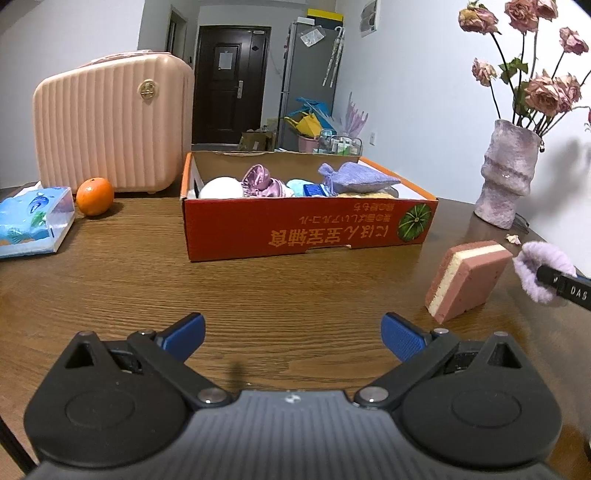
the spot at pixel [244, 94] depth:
13 feet
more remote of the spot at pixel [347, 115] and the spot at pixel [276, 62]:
the spot at pixel [276, 62]
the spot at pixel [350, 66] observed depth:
7 feet
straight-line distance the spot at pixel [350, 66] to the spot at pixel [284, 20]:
8 feet
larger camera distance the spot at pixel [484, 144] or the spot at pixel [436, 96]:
the spot at pixel [436, 96]
